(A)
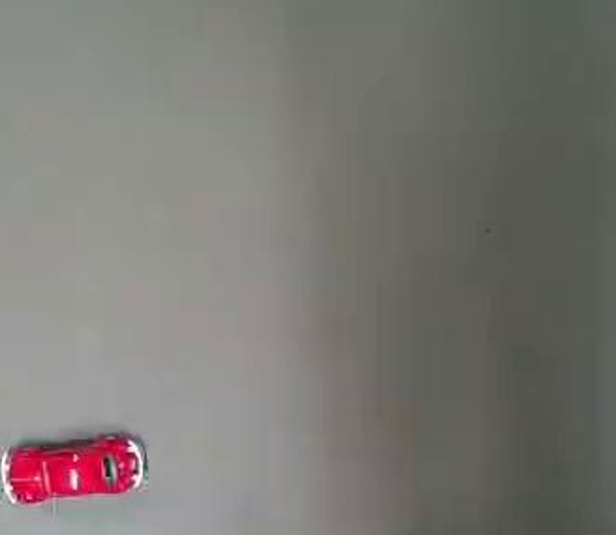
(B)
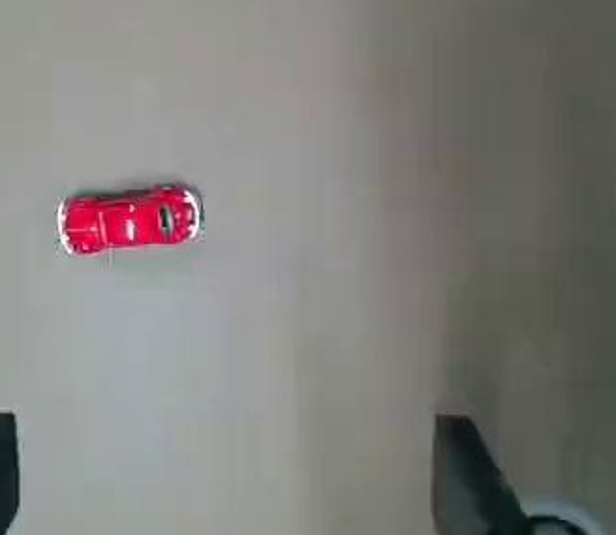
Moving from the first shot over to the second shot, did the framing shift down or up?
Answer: down
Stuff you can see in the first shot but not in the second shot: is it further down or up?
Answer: up
